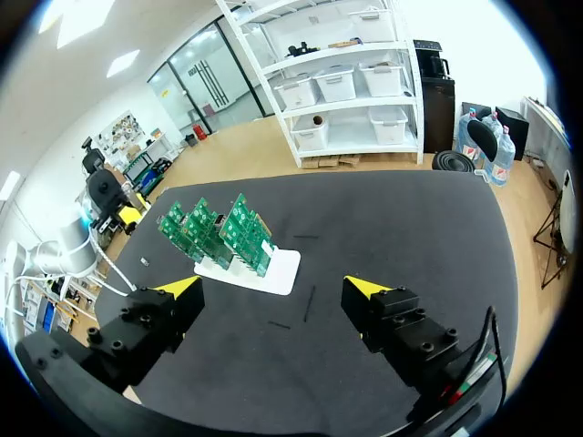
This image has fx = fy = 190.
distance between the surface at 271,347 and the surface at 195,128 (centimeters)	476.6
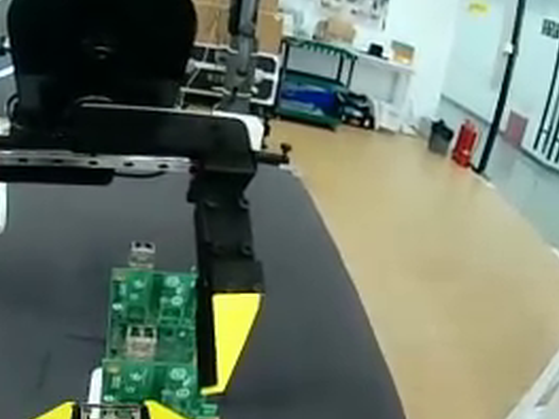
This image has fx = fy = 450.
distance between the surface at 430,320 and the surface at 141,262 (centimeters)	183.8
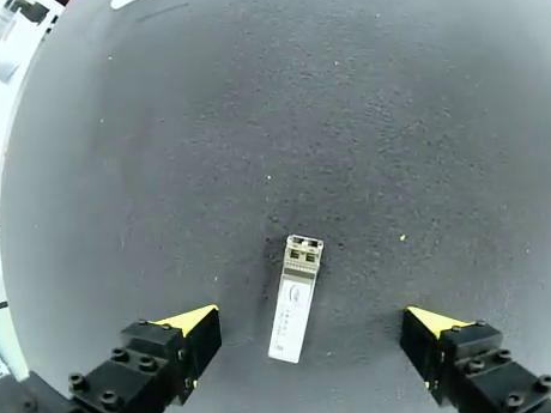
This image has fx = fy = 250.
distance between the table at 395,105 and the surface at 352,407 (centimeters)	14.7
